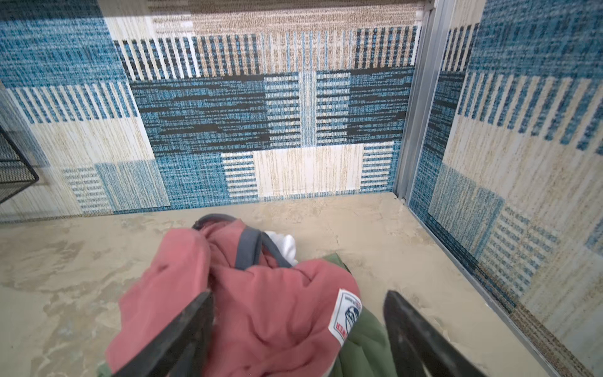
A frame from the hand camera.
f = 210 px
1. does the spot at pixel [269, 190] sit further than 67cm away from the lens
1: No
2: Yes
1
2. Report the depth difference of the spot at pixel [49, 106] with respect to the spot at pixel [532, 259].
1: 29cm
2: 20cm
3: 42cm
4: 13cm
4
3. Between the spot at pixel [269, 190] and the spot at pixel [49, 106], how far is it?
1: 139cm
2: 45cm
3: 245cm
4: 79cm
2
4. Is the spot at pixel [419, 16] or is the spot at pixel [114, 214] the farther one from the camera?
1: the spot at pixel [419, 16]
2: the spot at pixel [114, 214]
2
